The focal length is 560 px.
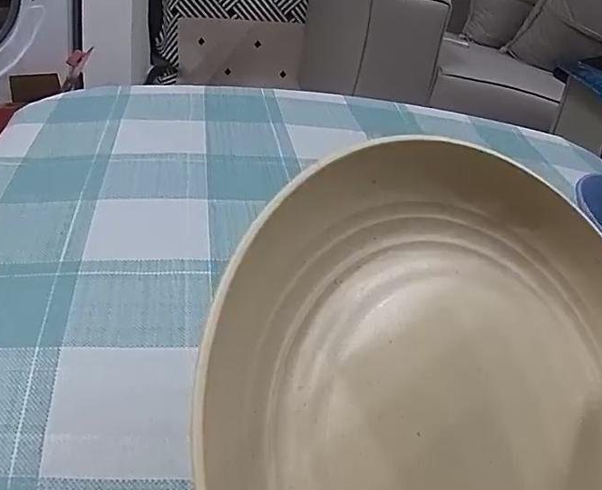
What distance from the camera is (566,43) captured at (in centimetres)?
144.3

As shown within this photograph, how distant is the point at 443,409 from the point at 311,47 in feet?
5.507

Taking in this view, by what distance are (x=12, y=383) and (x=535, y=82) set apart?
4.814 ft

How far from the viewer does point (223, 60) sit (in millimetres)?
1893

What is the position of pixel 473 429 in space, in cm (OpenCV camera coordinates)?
(5.5, 5.6, 16.3)

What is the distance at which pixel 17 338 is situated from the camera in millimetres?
250

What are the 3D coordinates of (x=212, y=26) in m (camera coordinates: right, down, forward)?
(-0.284, -0.770, 1.814)

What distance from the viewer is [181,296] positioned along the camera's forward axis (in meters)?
0.294

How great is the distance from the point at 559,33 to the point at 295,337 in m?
1.637

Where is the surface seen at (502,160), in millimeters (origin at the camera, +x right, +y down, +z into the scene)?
(73, -34, 193)

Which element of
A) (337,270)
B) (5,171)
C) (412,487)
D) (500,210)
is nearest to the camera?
(412,487)

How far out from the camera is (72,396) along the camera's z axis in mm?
226

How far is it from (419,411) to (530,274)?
7.9cm

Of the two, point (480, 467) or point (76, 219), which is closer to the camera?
point (480, 467)

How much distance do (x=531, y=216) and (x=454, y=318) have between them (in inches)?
2.18

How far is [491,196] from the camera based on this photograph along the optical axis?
0.652 ft

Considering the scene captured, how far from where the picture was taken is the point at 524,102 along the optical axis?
126.4cm

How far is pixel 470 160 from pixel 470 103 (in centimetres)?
116.8

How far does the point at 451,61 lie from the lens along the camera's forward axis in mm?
1309

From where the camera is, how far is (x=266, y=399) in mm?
145

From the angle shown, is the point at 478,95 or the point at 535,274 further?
the point at 478,95

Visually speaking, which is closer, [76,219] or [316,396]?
[316,396]

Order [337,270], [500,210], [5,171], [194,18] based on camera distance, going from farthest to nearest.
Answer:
1. [194,18]
2. [5,171]
3. [500,210]
4. [337,270]
